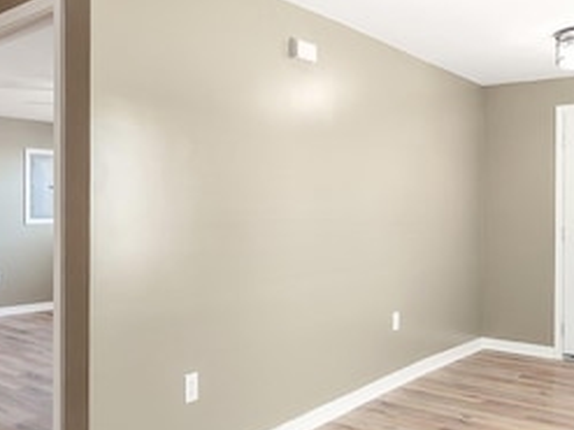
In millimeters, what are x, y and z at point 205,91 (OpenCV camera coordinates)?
(-394, -570, 2863)

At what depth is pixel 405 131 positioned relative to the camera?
4573 mm

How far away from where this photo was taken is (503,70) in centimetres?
521

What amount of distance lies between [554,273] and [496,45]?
2.09 m

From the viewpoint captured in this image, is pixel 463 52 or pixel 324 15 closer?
pixel 324 15

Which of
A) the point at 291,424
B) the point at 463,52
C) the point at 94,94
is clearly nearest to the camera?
the point at 94,94

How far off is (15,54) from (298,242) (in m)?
2.45

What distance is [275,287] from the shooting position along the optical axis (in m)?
3.28

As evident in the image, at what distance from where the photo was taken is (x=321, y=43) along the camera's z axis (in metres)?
3.68

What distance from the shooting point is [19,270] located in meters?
7.24

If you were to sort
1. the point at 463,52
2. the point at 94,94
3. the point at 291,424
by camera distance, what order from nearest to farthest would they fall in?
1. the point at 94,94
2. the point at 291,424
3. the point at 463,52

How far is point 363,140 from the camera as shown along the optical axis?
4.08m

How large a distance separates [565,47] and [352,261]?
6.26ft

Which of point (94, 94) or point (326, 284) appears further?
point (326, 284)

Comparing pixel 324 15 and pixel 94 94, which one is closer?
pixel 94 94

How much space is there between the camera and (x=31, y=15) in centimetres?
259

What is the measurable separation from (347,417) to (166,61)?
2378mm

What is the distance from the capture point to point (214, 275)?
2898mm

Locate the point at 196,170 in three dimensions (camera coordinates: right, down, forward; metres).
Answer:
(-0.43, -0.20, 2.81)

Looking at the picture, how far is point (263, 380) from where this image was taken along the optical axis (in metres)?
3.19

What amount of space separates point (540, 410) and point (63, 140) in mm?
3310

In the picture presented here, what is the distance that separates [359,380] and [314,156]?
1.49 metres

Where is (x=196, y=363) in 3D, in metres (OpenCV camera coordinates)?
(-0.43, 0.69, 2.79)
